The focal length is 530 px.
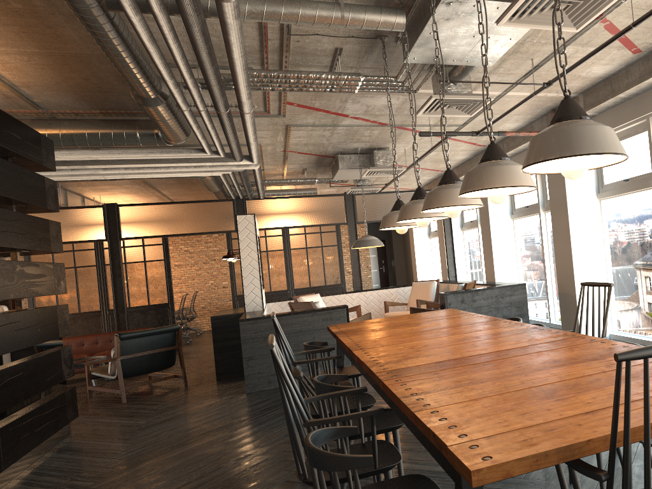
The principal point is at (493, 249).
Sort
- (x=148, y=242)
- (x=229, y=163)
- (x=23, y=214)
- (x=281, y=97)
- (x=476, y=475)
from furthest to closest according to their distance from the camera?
(x=148, y=242), (x=229, y=163), (x=281, y=97), (x=23, y=214), (x=476, y=475)

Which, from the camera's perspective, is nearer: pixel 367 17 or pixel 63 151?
pixel 367 17

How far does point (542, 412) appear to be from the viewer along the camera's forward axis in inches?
63.0

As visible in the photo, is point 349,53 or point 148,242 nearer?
point 349,53

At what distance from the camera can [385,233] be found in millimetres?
18085

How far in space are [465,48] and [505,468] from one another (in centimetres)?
348

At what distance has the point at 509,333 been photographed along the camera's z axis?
3191mm

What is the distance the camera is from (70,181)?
6.92 meters

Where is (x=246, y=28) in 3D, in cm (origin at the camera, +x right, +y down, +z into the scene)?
(-182, -162, 389)

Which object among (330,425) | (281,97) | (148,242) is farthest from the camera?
(148,242)

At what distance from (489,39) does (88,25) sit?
246 centimetres

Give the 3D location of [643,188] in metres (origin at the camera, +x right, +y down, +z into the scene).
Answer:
(1.74, -0.71, 6.18)

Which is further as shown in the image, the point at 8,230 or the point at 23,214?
the point at 23,214

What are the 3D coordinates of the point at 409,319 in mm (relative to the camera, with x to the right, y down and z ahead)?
(-709, 591, 4468)

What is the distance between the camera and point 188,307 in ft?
44.3

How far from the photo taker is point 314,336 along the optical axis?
615cm

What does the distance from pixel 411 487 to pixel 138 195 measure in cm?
1109

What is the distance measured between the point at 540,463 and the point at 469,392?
2.16 ft

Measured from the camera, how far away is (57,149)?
259 inches

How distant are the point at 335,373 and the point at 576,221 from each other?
4167 millimetres

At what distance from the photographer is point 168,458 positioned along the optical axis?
12.9ft

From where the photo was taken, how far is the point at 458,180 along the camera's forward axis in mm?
2988

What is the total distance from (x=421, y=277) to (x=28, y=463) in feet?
35.1
